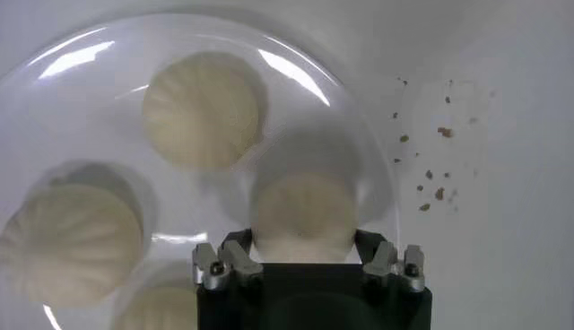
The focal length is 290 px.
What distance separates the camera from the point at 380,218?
239 mm

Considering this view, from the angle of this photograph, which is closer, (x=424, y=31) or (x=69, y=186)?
(x=69, y=186)

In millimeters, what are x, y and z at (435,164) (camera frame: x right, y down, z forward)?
(131, -2, 265)

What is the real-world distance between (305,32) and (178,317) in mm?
241

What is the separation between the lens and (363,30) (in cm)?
25.5

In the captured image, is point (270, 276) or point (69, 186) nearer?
point (270, 276)

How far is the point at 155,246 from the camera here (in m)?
0.23

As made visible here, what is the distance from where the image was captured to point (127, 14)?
0.741ft

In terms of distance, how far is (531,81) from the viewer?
281 mm

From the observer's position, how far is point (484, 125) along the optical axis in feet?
0.90

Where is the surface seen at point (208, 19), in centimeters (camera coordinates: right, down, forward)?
(-5.8, -10.4, 20.7)

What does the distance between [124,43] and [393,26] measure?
219mm

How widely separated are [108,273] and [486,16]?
1.240 ft

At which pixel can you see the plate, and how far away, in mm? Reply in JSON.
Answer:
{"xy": [62, 117], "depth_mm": 207}

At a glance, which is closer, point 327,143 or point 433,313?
point 327,143

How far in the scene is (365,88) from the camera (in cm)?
25.5

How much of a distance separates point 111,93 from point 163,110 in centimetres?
4.6

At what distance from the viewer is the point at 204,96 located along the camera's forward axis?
205 millimetres

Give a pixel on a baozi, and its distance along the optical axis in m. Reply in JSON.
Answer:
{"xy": [305, 220], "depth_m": 0.225}
